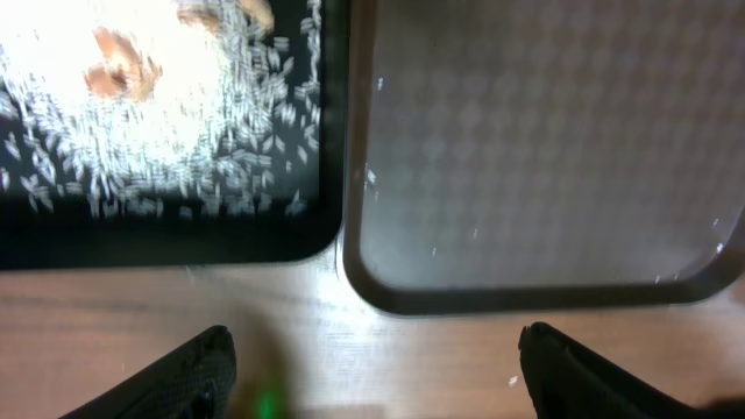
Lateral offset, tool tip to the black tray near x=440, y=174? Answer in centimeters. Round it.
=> 4 to the right
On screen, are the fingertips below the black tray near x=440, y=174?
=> yes
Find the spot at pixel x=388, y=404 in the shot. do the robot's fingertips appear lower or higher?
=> higher
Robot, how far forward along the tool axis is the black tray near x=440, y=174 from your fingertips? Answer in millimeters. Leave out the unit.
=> 133
